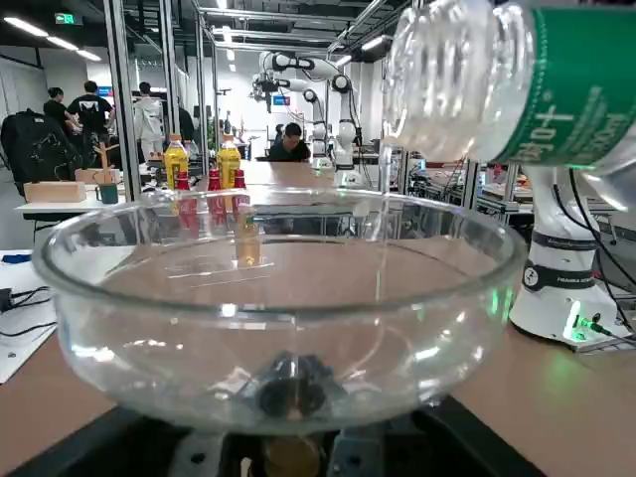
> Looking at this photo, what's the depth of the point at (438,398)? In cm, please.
~9.6cm.
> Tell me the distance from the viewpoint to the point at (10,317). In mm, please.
~803mm.
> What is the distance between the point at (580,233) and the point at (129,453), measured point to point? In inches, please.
~32.2in.
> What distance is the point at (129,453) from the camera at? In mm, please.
~88mm.
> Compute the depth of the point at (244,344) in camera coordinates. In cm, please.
~8.1cm.
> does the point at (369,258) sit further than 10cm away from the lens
Yep.
